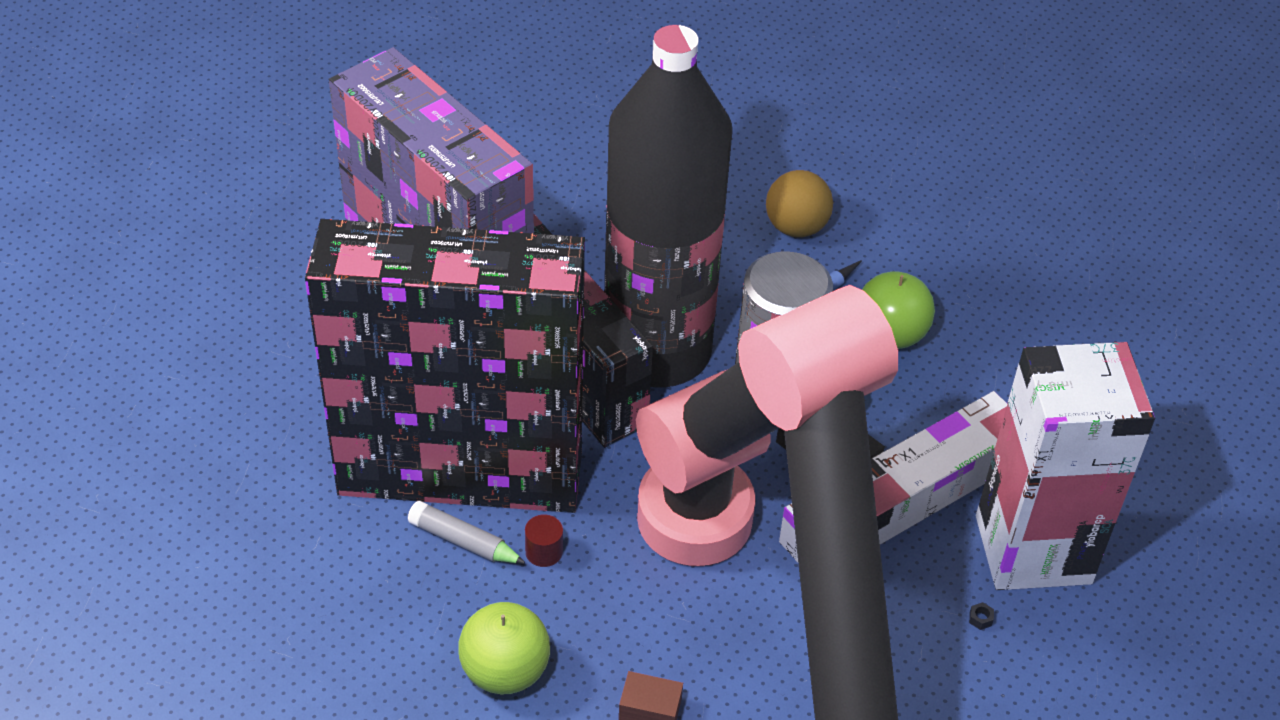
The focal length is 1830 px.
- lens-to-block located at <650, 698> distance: 124 cm
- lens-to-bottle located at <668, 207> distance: 130 cm
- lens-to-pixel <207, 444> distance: 139 cm
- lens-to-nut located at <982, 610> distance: 131 cm
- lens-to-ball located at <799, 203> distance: 152 cm
